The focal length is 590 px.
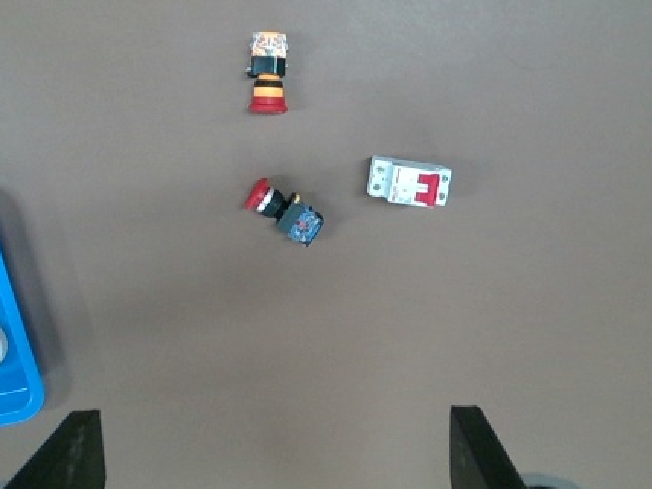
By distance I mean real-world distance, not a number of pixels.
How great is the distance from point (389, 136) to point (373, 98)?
0.042 m

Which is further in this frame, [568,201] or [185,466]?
[185,466]

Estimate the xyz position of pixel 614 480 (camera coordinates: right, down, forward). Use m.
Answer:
(0.341, 0.278, 0.717)

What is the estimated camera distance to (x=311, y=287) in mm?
648

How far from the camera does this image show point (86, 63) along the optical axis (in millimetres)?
581

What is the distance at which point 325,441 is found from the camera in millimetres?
698

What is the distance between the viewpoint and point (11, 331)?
0.654 metres

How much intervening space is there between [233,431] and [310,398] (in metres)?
0.098

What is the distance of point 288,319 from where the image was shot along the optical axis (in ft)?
2.156

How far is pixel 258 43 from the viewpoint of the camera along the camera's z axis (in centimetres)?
55.5

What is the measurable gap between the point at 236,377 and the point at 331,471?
16.2 centimetres

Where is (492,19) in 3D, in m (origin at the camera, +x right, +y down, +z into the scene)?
(0.166, -0.225, 0.575)

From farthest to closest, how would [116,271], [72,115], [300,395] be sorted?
[300,395], [116,271], [72,115]

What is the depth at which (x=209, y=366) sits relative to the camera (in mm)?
671

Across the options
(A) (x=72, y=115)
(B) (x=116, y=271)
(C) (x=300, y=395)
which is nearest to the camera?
(A) (x=72, y=115)

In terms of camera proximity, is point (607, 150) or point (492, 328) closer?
point (607, 150)

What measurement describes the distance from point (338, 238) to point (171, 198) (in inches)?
7.19

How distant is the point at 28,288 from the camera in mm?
643

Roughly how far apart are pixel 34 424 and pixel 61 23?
45.2cm

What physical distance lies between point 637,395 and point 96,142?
66.1cm

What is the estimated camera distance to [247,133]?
602 millimetres

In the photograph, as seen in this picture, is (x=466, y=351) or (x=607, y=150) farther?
(x=466, y=351)

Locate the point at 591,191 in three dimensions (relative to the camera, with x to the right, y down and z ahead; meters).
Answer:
(0.280, -0.057, 0.623)
